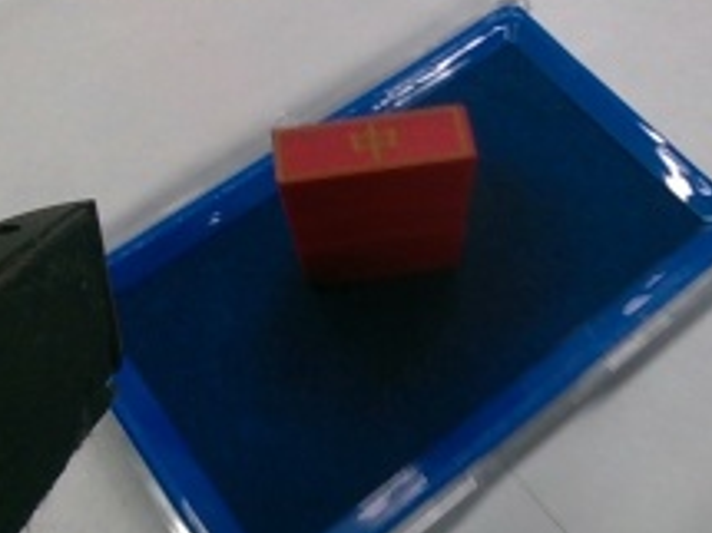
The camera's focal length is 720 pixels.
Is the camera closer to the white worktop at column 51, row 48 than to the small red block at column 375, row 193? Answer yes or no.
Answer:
No.
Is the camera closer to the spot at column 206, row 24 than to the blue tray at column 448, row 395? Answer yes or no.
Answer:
No.
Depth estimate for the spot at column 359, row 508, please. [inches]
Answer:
5.2
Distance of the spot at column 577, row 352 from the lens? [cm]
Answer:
14.2
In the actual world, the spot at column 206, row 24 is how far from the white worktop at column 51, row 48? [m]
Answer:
0.043
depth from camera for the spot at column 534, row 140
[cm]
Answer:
16.6
